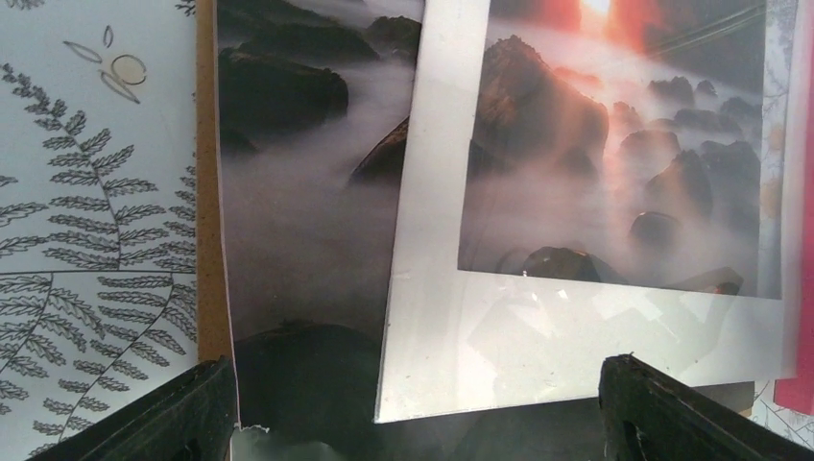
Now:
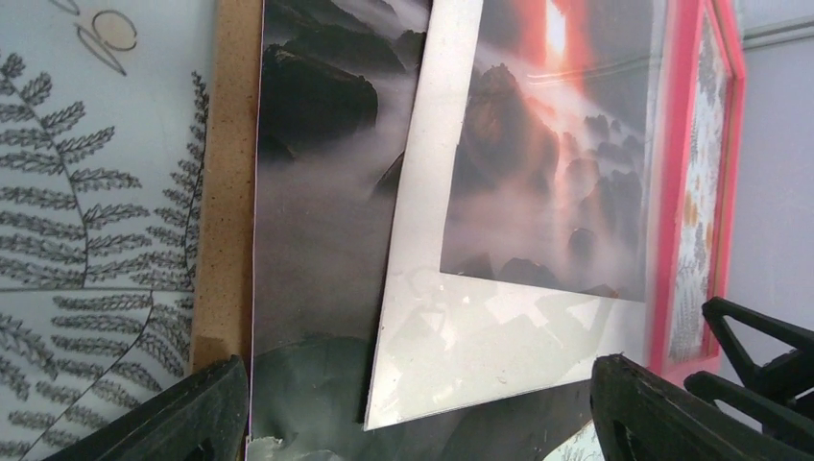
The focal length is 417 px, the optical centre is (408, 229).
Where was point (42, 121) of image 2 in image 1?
[81, 146]
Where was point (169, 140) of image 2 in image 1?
[177, 151]
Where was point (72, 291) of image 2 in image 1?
[111, 272]
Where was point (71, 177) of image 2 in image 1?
[104, 186]
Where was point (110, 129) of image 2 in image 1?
[130, 147]
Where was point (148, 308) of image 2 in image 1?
[169, 287]
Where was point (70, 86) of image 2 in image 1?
[99, 118]
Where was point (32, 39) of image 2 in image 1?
[70, 87]
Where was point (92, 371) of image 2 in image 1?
[130, 334]
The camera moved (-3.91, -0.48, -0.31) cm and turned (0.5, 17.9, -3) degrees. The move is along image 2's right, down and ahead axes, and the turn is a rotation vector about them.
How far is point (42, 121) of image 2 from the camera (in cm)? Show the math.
Match in image 1: (81, 146)
Lens distortion: small
With the camera's turn undone = (81, 146) rotated by (-0.5, -17.9, 3) degrees = (-201, 89)
Parallax in x = -201 - 42 = -243 px
Pixels from centre = -201 - 408 = -609 px
Depth = (focal length × move right - pixels from centre × move ahead) / parallax = (417 × (-3.91) - (-609) × (-0.31)) / (-243) = (-1630.47 - 188.79) / (-243) = -1819.26 / (-243) = 7.5 cm
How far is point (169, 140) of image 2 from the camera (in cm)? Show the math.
Match in image 1: (177, 151)
Lens distortion: small
With the camera's turn undone = (177, 151) rotated by (-0.5, -17.9, 3) degrees = (-30, 114)
Parallax in x = -30 - 169 = -199 px
Pixels from centre = -30 - 408 = -438 px
Depth = (focal length × move right - pixels from centre × move ahead) / parallax = (417 × (-3.91) - (-438) × (-0.31)) / (-199) = (-1630.47 - 135.78) / (-199) = -1766.25 / (-199) = 8.9 cm
